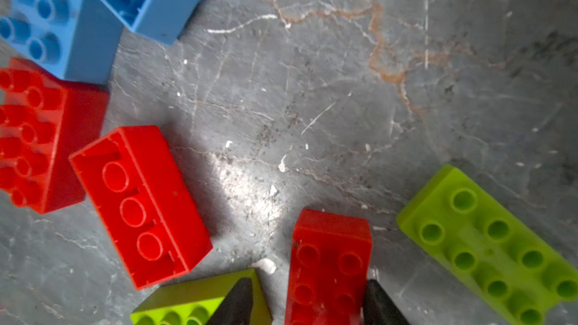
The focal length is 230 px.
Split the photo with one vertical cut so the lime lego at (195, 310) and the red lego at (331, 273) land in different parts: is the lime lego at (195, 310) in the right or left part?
left
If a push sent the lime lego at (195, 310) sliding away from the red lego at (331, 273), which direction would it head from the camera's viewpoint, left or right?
left
